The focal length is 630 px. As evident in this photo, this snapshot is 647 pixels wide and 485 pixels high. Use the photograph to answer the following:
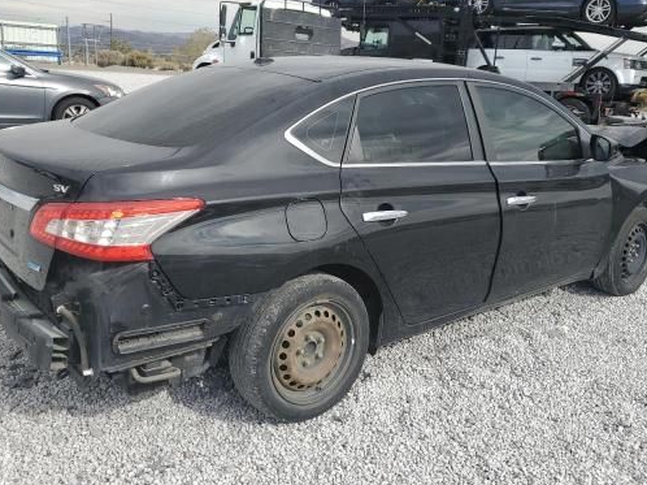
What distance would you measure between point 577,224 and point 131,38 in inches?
1738

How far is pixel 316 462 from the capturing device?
2.61m

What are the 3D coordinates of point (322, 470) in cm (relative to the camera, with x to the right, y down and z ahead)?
(0, 92, 257)

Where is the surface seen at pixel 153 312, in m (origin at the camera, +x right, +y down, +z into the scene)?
(-0.63, 0.26, 2.36)

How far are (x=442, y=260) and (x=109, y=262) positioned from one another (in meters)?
1.62

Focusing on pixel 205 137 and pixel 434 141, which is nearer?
pixel 205 137

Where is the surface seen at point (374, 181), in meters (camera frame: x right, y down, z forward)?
(0.23, -0.28, 2.84)

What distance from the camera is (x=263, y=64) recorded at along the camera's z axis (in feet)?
11.3

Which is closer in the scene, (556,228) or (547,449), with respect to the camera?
(547,449)

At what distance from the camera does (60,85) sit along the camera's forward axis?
363 inches

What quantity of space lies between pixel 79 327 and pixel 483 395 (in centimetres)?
195

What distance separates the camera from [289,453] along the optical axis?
8.73ft

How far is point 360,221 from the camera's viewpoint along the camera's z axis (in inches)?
109

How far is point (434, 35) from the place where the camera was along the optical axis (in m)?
15.2

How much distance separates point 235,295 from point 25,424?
1.11m

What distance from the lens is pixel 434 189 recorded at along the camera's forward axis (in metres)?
3.06

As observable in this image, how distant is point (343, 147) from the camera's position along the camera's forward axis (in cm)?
281

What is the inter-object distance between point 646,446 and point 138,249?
7.71 feet

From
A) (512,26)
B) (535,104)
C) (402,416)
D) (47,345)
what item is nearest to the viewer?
(47,345)

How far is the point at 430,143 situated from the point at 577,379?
1.51 metres

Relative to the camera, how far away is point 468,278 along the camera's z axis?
3343 millimetres

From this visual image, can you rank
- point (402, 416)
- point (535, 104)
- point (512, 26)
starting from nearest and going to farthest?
point (402, 416) → point (535, 104) → point (512, 26)

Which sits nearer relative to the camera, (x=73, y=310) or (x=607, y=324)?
(x=73, y=310)
